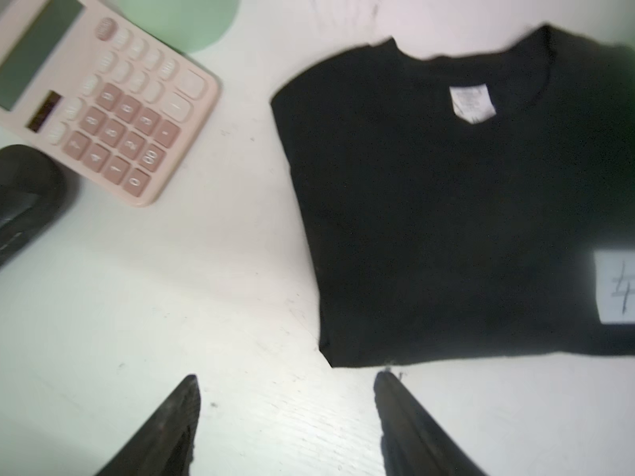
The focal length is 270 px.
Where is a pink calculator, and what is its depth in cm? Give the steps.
Location: (108, 101)
Edge pixels: (48, 154), (130, 23)
Span in the image = √((130 - 48)² + (154 - 23)²) = 155 px
Physical span ≈ 11.7 cm
Distance from the camera = focal length × physical span / span in the image = 270 × 11.7 / 155 = 20.4 cm
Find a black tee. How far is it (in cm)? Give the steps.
Location: (458, 217)
Edge pixels: (459, 58), (486, 356)
Span in the image = √((486 - 459)² + (356 - 58)²) = 299 px
Physical span ≈ 22.7 cm
Distance from the camera = focal length × physical span / span in the image = 270 × 22.7 / 299 = 20.5 cm
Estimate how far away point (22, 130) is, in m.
0.199
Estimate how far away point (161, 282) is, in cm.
21.3
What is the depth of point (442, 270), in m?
0.206
